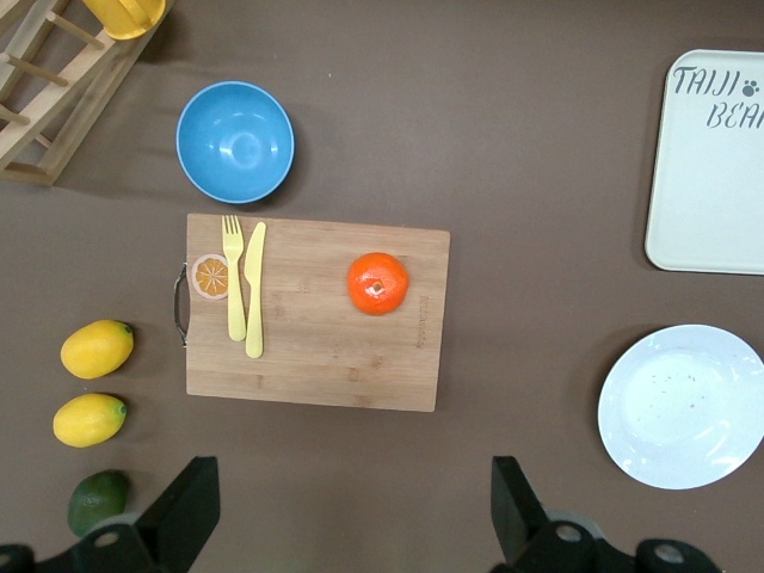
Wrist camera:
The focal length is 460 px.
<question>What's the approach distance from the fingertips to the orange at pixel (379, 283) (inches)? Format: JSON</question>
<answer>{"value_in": 14.7}</answer>
